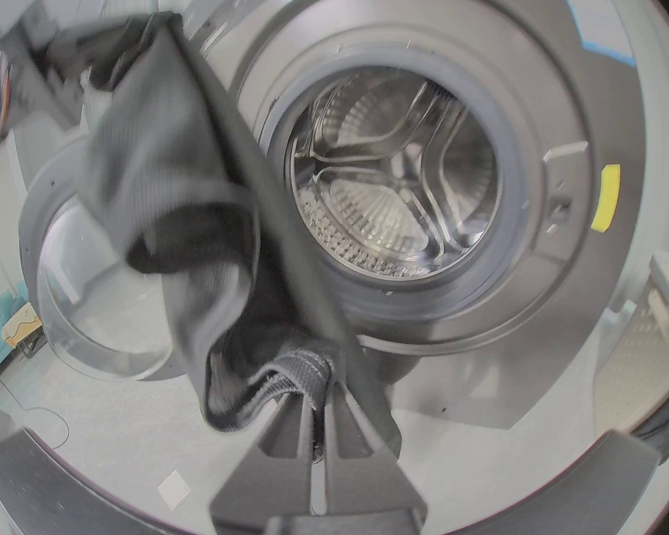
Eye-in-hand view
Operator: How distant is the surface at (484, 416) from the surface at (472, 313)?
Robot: 11.2 inches
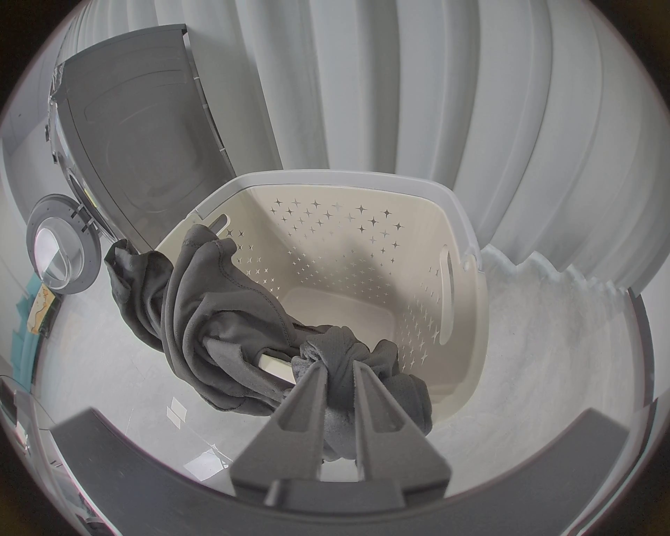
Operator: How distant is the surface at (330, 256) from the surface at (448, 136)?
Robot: 15.4 inches
